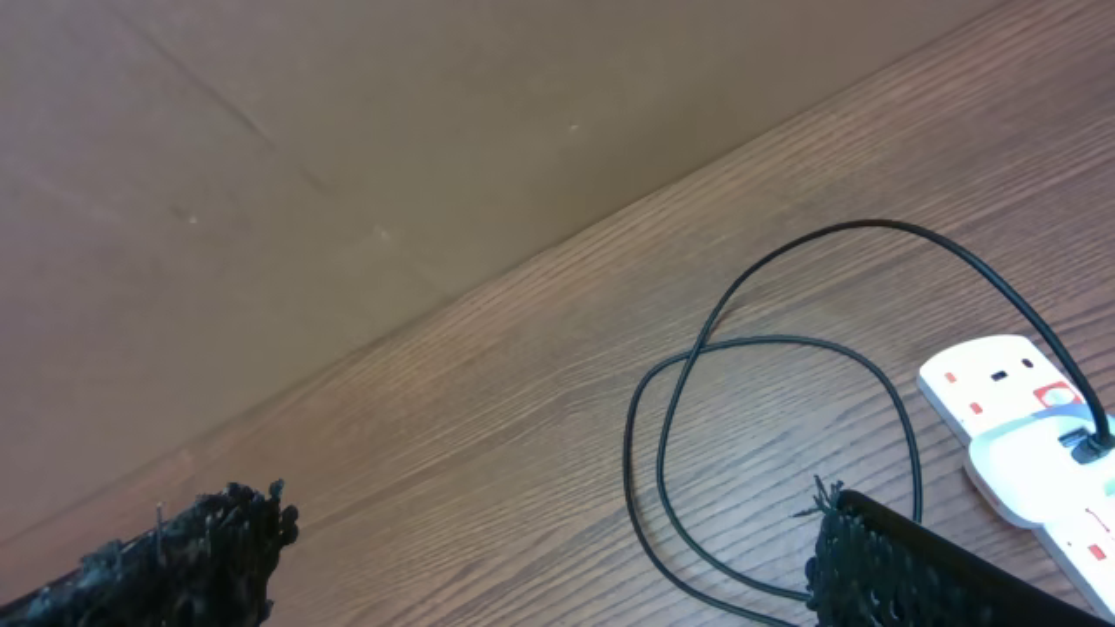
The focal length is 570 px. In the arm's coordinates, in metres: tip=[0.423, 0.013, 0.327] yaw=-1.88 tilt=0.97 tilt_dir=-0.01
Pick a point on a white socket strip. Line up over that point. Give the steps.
White socket strip: pixel (993, 385)
Where the gripper would land: (759, 584)
Offset right in the image ~ 0.154 m
Offset up in the image ~ 0.105 m
Image right, in the arm's axes = (cos(yaw), sin(yaw)) = (cos(-1.88), sin(-1.88)) = (-0.304, -0.953)
Image up, in the arm's axes = (-sin(yaw), cos(yaw)) = (0.953, -0.304)
Move = offset right * image right + offset up * image up = 0.154 * (-0.304, -0.953) + 0.105 * (0.953, -0.304) = (0.053, -0.179) m
Goal = tip + move = (0.423, 0.013) + (0.053, -0.179) = (0.476, -0.166) m
Length of the move = sqrt(0.053**2 + (-0.179)**2) = 0.187 m
Lined up before the move (within 0.02 m)? 0.187 >= 0.02, so no
